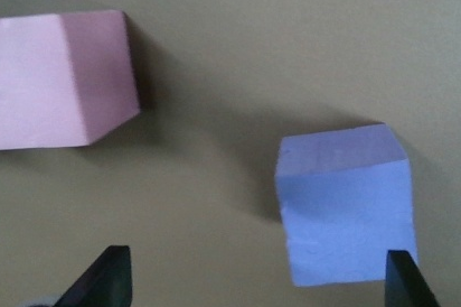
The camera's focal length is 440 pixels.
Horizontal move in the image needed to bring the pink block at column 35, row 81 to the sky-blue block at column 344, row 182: right.
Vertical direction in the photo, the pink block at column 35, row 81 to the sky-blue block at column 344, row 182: down.
